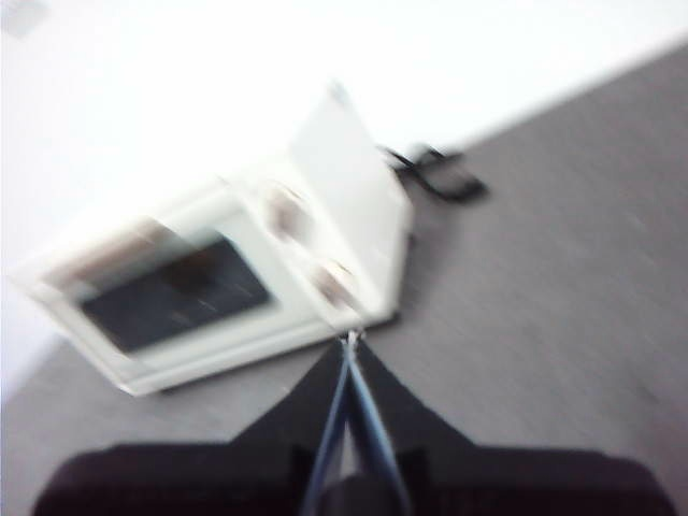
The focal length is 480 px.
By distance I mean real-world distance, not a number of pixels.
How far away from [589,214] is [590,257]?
2.66 inches

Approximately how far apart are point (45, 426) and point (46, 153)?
1.517 ft

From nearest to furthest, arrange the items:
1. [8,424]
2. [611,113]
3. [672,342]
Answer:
[672,342] → [611,113] → [8,424]

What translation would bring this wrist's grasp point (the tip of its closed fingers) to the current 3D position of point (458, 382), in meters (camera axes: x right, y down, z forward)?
(0.080, 0.069, 0.231)

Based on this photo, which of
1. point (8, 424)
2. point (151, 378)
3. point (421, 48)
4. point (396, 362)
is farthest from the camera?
point (8, 424)

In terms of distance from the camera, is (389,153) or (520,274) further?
(389,153)

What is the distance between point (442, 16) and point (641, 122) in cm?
29.6

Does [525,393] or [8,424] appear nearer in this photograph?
[525,393]

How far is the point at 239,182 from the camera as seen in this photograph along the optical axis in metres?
0.39

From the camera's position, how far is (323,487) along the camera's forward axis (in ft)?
0.29

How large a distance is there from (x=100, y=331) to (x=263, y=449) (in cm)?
53.5

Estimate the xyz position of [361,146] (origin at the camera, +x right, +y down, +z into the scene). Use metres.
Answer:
(0.010, -0.117, 0.518)

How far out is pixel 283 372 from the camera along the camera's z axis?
1.631ft

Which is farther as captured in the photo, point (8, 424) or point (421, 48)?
point (8, 424)

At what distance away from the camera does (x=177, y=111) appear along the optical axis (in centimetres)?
78.2

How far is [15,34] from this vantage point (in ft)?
2.43

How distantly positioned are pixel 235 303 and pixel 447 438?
40.5cm

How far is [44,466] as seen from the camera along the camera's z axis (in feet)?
1.95

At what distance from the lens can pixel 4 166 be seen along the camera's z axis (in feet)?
2.87

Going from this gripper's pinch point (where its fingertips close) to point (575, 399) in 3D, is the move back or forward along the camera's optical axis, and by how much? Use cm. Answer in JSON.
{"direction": "forward", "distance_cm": 17.1}

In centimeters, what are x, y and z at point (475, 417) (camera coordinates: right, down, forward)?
(8.4, 11.0, 33.2)

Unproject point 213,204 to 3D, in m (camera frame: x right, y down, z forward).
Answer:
(-0.116, -0.043, 0.404)

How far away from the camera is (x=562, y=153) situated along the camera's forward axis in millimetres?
582

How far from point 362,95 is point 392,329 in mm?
421

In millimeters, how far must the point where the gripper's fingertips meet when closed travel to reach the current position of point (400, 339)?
317

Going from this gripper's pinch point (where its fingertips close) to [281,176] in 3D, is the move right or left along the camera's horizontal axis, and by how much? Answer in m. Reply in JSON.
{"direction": "left", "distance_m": 0.056}

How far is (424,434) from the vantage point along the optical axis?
0.270 ft
